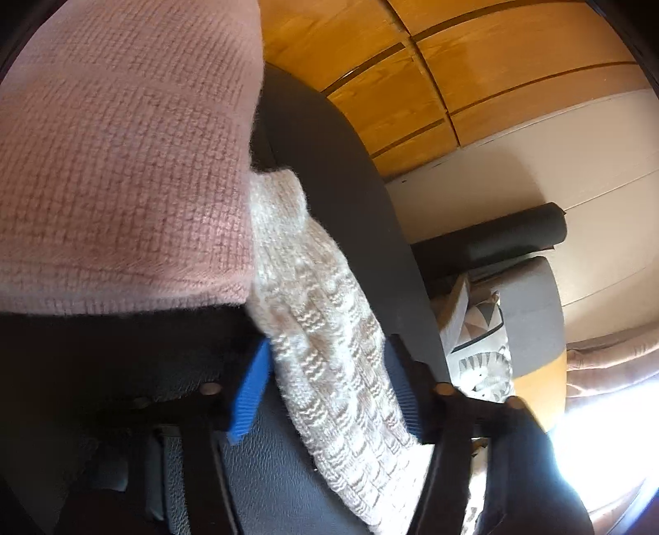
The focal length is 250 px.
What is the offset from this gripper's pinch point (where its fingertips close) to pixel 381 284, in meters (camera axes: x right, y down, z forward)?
(0.054, -0.024, 0.104)

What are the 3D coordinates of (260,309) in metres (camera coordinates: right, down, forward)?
(-0.031, 0.017, 0.117)

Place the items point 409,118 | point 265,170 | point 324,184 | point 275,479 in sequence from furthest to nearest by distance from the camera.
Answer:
point 409,118 > point 324,184 > point 265,170 > point 275,479

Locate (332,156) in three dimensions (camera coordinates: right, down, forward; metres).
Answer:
(0.007, -0.124, 0.248)

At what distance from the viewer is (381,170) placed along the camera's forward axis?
2.934 feet

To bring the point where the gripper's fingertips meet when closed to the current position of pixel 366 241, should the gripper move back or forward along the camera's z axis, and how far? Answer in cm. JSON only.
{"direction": "forward", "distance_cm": 10.9}

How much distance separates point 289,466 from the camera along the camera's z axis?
106 mm

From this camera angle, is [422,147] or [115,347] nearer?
[115,347]

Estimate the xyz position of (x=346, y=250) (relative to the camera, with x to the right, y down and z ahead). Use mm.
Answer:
(17, -19, 207)

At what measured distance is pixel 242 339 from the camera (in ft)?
0.38

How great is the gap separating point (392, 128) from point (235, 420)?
27.71 inches

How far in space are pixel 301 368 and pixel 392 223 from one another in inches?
9.34

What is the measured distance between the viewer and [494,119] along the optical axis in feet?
2.04

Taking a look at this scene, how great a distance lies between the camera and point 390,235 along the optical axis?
0.29m

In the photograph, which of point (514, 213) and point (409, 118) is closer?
point (409, 118)

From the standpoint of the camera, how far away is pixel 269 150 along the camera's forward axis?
0.17 metres

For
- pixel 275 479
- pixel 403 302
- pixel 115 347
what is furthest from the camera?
pixel 403 302

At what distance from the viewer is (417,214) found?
103.2cm

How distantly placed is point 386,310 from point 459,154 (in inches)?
38.92

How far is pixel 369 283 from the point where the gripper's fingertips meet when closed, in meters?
0.10

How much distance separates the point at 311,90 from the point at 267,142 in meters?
0.19

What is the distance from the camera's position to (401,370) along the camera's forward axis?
3.42 inches

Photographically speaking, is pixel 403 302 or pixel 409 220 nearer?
pixel 403 302

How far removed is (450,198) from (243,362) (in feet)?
3.51

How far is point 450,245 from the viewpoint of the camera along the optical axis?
0.80 meters

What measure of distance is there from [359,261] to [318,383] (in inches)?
4.69

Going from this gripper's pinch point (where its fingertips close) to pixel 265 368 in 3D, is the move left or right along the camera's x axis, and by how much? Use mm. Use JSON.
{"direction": "left", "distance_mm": 26}
